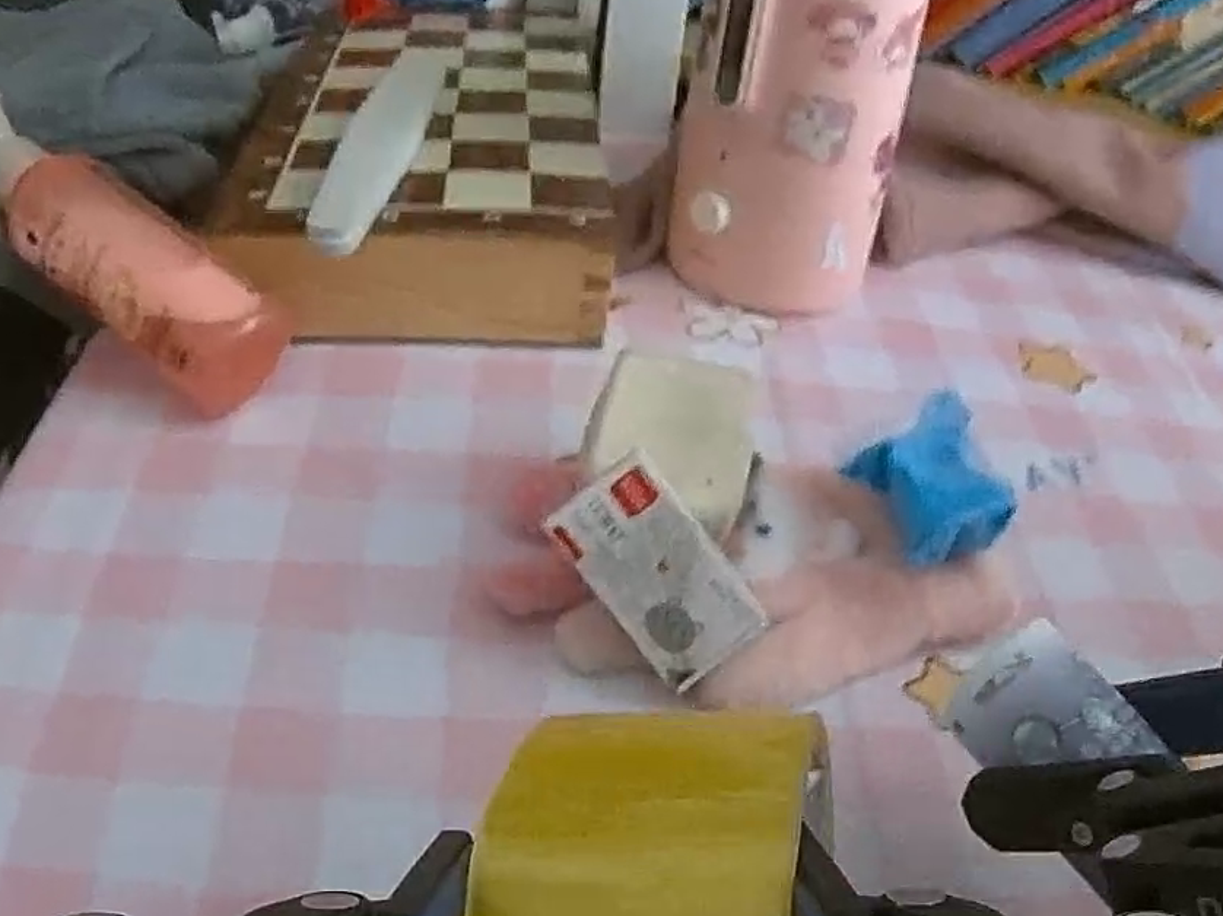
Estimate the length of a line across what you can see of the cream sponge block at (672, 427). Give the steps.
Physical size ≈ 4.6 cm
Opposite edges: (599, 394), (754, 465)
Apparent size = √((754 - 599)² + (465 - 394)²) = 170 px
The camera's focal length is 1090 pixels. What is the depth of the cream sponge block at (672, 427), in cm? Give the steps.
Depth = focal length × physical size / apparent size = 1090 × 4.6 / 170 = 29.5 cm
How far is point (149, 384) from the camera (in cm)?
34.5
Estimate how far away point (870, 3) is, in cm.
32.7
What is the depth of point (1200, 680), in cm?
20.9
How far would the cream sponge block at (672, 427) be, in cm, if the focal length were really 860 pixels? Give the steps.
Depth = focal length × physical size / apparent size = 860 × 4.6 / 170 = 23.3 cm
